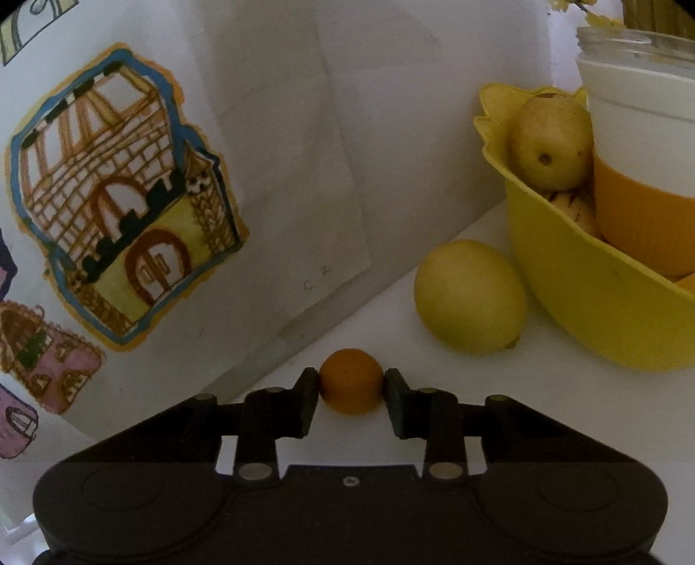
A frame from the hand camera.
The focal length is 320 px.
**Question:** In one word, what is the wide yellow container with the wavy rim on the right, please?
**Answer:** Bowl

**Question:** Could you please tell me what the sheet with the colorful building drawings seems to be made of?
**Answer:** It seems to be made of paper.

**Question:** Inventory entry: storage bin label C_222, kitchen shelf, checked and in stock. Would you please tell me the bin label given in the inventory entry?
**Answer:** C_222

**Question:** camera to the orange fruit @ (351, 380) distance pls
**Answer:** 5.3 inches.

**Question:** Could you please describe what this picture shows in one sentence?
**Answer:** A black gripper is around a small orange ball-like object on a white surface, with a round yellow fruit, a yellow bowl holding more items, and colorful drawings on paper nearby.

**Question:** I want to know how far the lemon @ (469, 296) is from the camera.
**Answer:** 5.7 inches.

